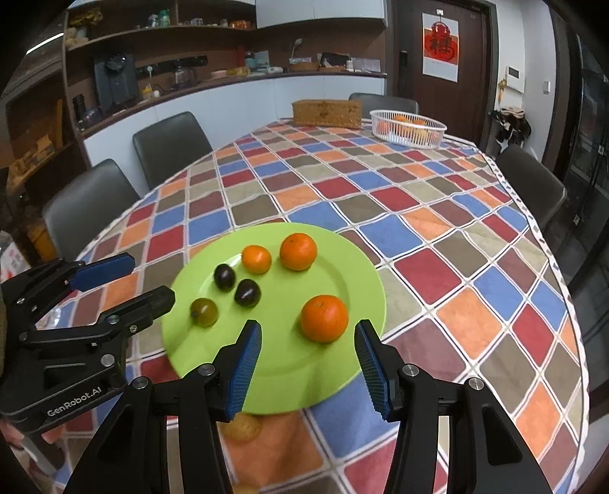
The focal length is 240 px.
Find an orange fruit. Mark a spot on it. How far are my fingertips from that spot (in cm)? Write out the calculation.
Where the fingertips would meet: pixel (310, 326), depth ≈ 12.9 cm
Orange fruit: pixel (324, 316), depth ≈ 18.0 cm
Ahead = object depth - fingertip depth = 18.0 - 12.9 = 5.1 cm
Right of the fingertips ≈ 1.2 cm
Down from the fingertips ≈ 0.6 cm
Distance = sqrt(ahead^2 + right^2 + down^2) = sqrt(5.1^2 + 1.2^2 + 0.6^2) = 5.3 cm
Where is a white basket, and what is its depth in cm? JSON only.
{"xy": [421, 136], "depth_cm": 58.0}
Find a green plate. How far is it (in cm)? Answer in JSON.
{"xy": [297, 372], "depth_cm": 17.0}
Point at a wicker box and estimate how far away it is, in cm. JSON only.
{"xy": [309, 112], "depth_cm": 74.0}
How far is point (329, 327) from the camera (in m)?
0.179
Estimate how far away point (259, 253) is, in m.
0.244
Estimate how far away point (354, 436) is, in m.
0.140
